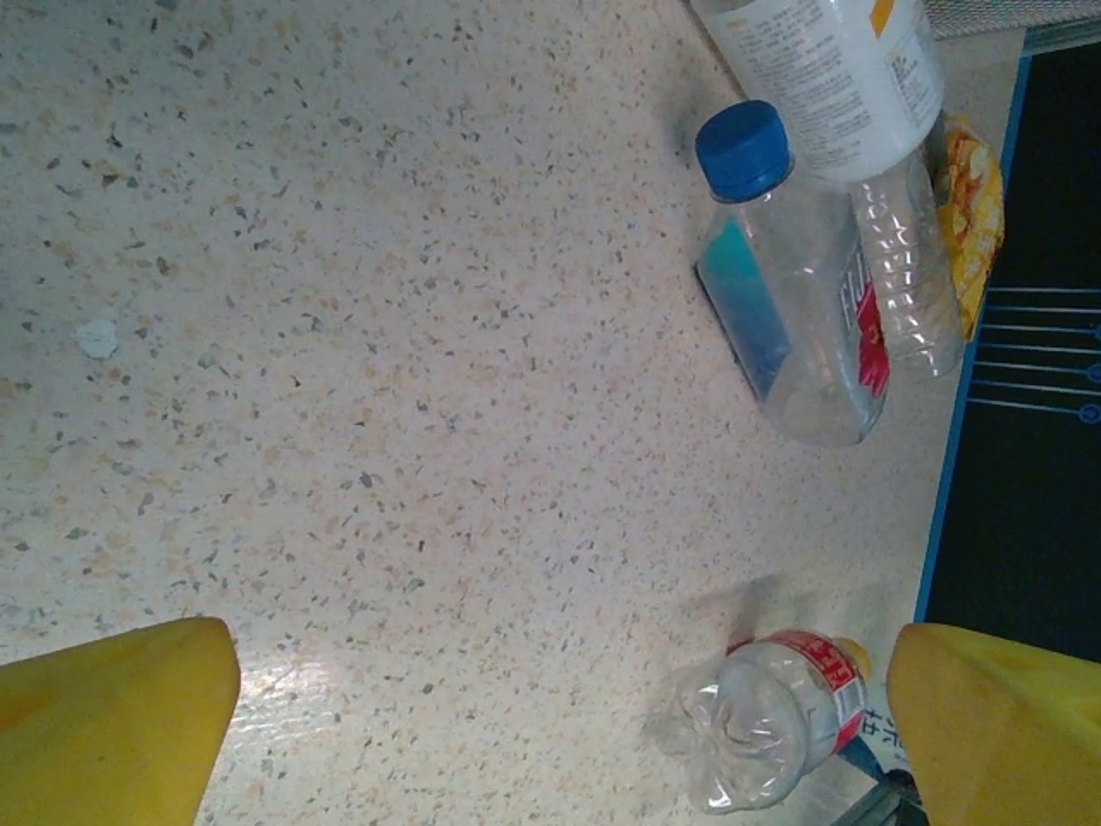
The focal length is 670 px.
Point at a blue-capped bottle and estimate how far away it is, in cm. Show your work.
Position in the image: (781, 267)
Opposite edges: (709, 296), (862, 256)
Span in pixels = √((862 − 709)² + (296 − 256)²) = 158 px
True span ≈ 6.1 cm
Distance from the camera = focal length × true span / span in pixels = 670 × 6.1 / 158 = 25.9 cm
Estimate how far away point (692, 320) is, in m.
0.28
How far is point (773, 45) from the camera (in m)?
0.23
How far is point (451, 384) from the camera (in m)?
0.20
